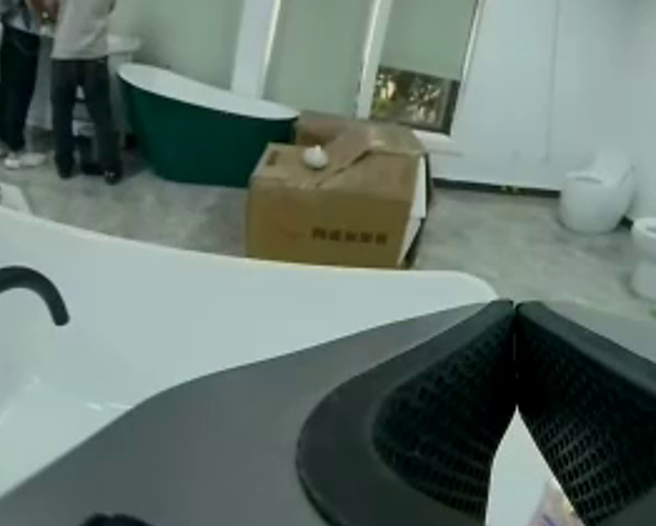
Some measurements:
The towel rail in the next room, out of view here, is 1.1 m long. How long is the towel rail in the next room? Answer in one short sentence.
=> The towel rail is 1.1 m long.
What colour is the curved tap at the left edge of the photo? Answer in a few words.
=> It is black.
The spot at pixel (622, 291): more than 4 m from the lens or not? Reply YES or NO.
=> NO
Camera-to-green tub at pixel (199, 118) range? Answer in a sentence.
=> The green tub at pixel (199, 118) is at a depth of 2.29 m.
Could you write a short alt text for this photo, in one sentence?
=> A gripper reaches over a white bathtub in a room with another tub, a cardboard box and people standing in the background.
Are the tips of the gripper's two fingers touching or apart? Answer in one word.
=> Touching
